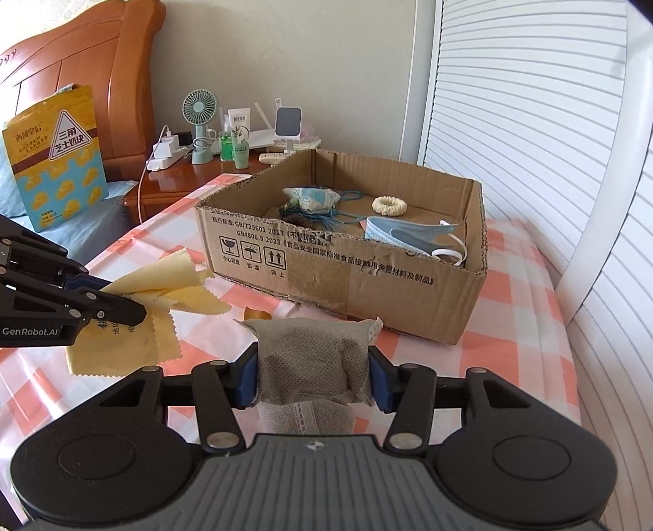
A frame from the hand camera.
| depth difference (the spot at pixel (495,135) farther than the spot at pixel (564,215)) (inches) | 6.8 |
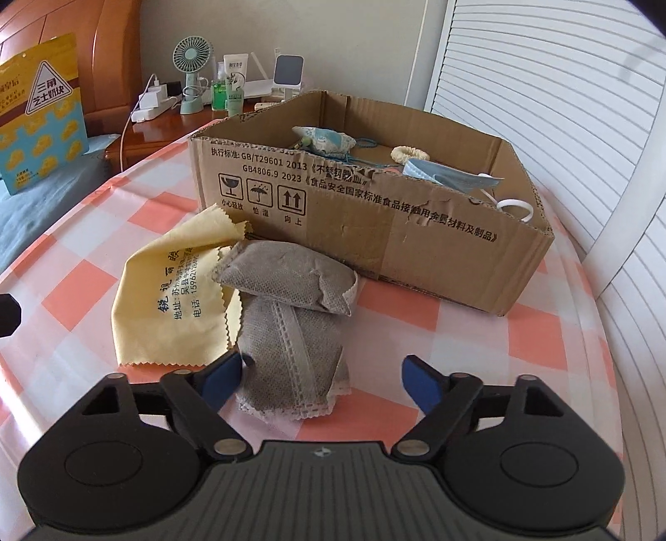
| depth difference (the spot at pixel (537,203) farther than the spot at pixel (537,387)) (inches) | 4.2 |
